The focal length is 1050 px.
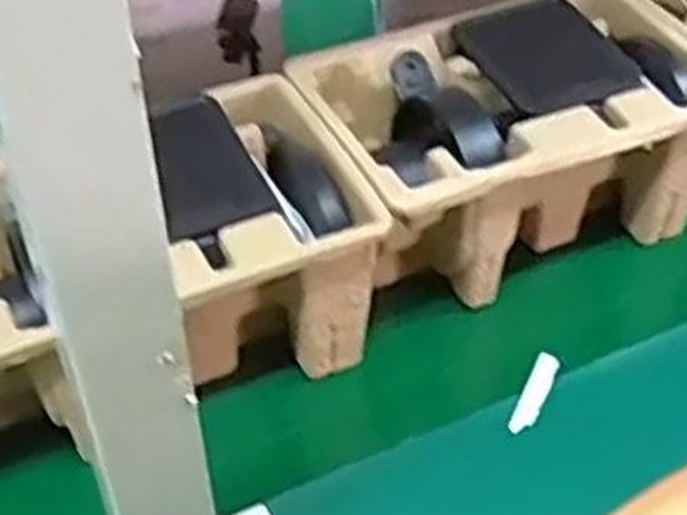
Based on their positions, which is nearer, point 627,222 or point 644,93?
point 644,93

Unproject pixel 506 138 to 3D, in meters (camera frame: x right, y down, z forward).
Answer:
(0.088, -0.065, 0.569)

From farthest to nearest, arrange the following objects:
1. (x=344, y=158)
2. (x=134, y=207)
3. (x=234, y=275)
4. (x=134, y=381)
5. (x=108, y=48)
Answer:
(x=344, y=158)
(x=234, y=275)
(x=134, y=381)
(x=134, y=207)
(x=108, y=48)

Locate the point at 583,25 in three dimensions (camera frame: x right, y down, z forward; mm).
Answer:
(144, -139, 629)

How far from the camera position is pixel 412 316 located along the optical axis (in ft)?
2.035

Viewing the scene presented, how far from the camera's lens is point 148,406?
1.205 ft

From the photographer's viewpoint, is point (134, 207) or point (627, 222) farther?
point (627, 222)

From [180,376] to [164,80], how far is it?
38.5 centimetres

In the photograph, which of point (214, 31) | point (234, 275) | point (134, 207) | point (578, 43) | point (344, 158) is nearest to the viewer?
point (134, 207)

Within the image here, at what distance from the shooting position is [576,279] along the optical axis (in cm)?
64.8

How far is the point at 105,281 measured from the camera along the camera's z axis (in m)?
0.327

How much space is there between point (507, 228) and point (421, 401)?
4.86 inches

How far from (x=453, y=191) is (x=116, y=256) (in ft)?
0.791

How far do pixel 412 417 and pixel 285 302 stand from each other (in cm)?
11.9

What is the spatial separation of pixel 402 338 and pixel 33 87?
0.375 metres

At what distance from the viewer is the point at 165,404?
0.371 meters

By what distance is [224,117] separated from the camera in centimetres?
55.9

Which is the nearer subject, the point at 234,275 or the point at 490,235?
the point at 234,275

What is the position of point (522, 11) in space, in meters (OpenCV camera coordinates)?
(0.110, -0.150, 0.643)

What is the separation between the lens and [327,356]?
1.845ft

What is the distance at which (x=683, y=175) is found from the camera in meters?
0.612

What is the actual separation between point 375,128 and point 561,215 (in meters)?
0.124

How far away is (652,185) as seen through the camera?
0.629 meters
